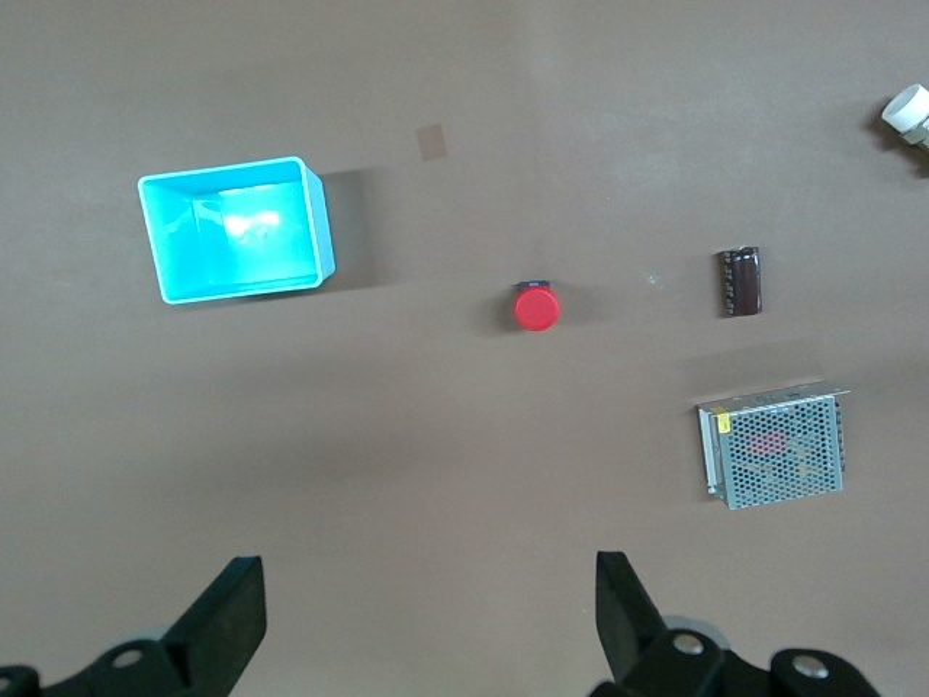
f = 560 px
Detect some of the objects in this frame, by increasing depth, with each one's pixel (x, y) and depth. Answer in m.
red cylindrical object: [536, 307]; 0.483 m
black cylindrical object: [741, 267]; 0.518 m
metal power supply: [786, 445]; 0.531 m
blue plastic bin: [254, 227]; 0.544 m

